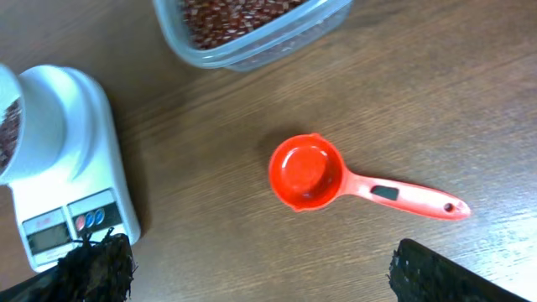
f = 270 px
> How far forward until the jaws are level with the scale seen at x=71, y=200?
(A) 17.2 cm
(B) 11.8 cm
(A)
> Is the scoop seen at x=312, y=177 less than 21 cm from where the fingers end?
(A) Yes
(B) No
(A)
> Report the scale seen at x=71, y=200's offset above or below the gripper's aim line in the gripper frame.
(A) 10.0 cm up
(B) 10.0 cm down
(B)
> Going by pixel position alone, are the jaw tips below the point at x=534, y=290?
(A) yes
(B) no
(B)
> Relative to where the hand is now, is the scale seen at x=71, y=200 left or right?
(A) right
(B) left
(B)
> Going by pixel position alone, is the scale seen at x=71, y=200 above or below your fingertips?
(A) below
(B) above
(B)
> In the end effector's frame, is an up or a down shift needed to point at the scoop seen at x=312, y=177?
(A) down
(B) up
(A)
